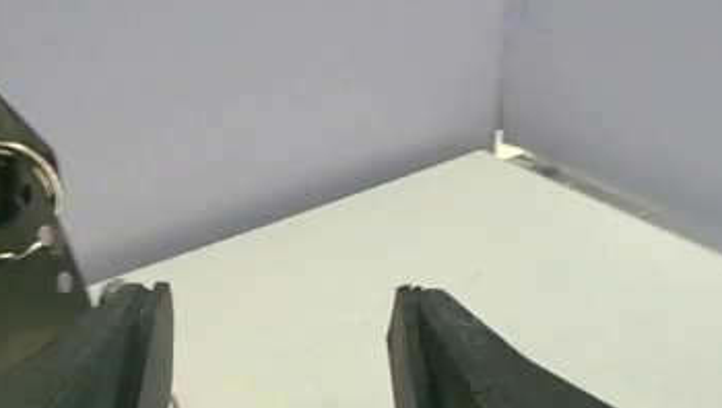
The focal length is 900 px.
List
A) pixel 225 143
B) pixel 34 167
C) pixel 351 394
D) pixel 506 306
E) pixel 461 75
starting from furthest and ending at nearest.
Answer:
1. pixel 461 75
2. pixel 225 143
3. pixel 506 306
4. pixel 351 394
5. pixel 34 167

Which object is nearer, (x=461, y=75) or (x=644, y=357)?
(x=644, y=357)

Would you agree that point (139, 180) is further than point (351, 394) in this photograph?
Yes

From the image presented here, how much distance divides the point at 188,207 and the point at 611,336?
1.263ft

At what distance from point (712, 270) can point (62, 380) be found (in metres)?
0.76

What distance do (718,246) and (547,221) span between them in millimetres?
154

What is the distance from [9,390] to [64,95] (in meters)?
0.66

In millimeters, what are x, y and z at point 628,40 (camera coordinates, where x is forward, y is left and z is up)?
(867, -252, 156)

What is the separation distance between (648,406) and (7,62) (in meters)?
0.53

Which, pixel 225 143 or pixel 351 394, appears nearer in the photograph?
pixel 351 394

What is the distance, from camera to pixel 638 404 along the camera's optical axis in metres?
0.62

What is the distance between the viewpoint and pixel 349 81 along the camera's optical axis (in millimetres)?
885

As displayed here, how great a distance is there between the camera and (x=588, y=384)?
642 millimetres

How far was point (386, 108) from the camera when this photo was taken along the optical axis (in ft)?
3.05

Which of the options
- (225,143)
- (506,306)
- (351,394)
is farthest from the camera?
(225,143)

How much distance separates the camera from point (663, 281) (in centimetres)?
76.2

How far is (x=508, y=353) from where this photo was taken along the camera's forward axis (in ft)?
0.36

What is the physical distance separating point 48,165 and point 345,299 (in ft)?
1.90

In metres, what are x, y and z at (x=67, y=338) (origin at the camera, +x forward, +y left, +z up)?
(0.114, 0.038, -0.018)

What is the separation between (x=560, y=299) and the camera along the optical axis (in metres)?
0.74

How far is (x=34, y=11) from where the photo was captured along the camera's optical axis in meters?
0.67

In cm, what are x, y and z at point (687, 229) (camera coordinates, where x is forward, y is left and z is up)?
(87.2, -30.9, -2.4)

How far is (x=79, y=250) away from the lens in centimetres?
77.1
